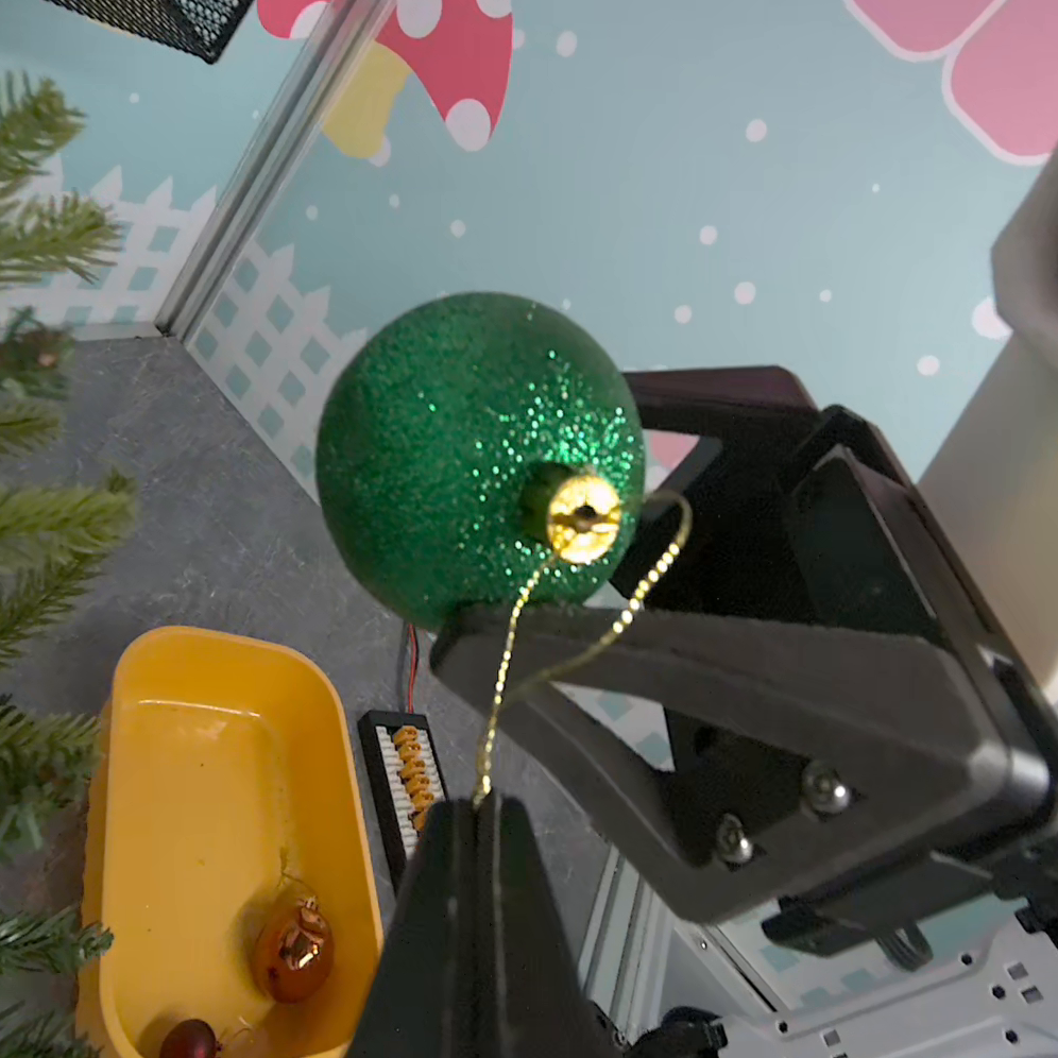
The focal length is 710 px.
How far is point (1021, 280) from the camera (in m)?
0.118
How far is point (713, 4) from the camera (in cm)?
58.1
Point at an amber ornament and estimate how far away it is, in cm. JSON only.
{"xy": [295, 950], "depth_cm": 44.1}
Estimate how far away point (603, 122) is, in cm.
63.2
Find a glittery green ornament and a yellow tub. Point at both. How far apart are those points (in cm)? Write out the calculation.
Glittery green ornament: at (474, 447), depth ≈ 10.6 cm
Yellow tub: at (201, 724), depth ≈ 53.0 cm
Difference across the image ≈ 25.5 cm
Depth difference = 53.0 - 10.6 = 42.4 cm
Straight-line distance = sqrt(difference across the image^2 + depth difference^2) = sqrt(25.5^2 + 42.4^2) = 49.5 cm
